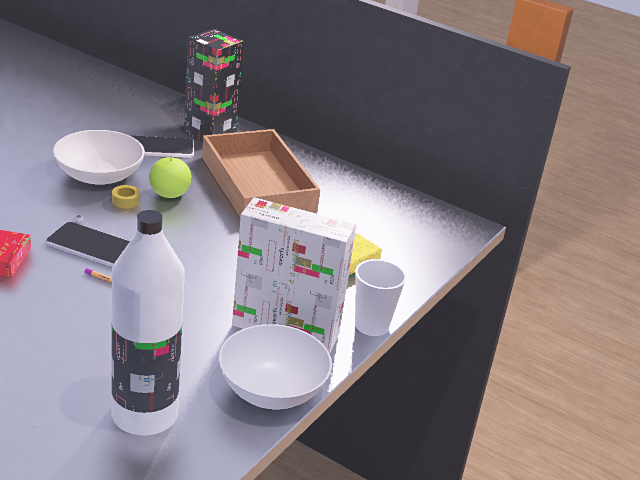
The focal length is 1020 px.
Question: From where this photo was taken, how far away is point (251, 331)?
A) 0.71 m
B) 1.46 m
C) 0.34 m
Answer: B

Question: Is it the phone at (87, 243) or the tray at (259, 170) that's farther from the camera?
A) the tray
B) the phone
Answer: A

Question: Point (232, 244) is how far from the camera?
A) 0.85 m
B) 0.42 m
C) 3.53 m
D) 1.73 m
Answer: D

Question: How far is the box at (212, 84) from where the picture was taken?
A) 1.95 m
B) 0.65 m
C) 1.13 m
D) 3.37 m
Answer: A

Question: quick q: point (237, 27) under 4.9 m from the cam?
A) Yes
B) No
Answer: A

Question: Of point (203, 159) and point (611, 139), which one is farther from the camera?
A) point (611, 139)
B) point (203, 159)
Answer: A

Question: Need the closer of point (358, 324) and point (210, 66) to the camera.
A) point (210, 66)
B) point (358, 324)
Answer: B

